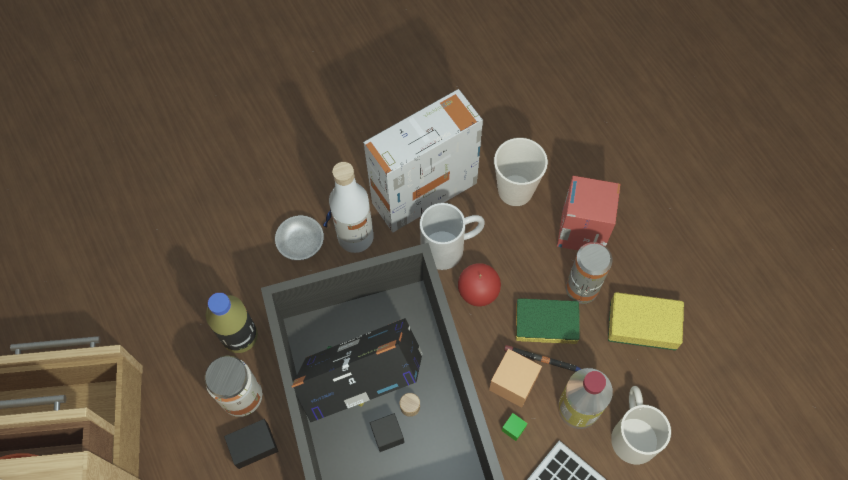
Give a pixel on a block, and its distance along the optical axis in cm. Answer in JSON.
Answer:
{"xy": [387, 432], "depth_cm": 135.4}

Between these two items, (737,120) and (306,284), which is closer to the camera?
(306,284)

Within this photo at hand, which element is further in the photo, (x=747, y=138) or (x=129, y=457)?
(x=747, y=138)

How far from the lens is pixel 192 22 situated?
1.706 meters

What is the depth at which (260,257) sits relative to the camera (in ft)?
4.971

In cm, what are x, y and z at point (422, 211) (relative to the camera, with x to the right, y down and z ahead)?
(-0.2, -4.7, 152.9)

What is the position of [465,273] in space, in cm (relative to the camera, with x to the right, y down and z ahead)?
(6.5, 5.3, 144.2)

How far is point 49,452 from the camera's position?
1.260m

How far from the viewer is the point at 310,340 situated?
1.454 m

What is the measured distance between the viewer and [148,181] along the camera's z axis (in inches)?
61.96

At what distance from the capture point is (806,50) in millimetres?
1668

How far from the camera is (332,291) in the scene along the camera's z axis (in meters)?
1.423

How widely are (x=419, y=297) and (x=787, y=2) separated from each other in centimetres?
90.0

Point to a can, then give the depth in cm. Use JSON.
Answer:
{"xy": [588, 272], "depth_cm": 135.8}

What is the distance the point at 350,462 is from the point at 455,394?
0.190 metres

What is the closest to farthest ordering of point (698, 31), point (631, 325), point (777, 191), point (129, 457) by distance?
point (129, 457)
point (631, 325)
point (777, 191)
point (698, 31)

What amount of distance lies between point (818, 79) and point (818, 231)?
11.90 inches

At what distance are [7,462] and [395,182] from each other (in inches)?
25.30

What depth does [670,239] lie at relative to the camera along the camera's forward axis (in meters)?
1.521
